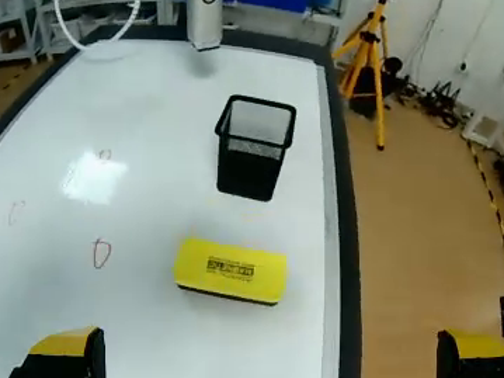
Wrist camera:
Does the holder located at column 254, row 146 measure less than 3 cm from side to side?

No.

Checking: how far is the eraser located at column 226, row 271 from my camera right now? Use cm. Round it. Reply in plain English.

The eraser located at column 226, row 271 has a depth from the camera of 28 cm.

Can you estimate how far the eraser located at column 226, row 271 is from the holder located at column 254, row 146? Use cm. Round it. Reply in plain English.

As the crow flies, the holder located at column 254, row 146 to the eraser located at column 226, row 271 is 13 cm.

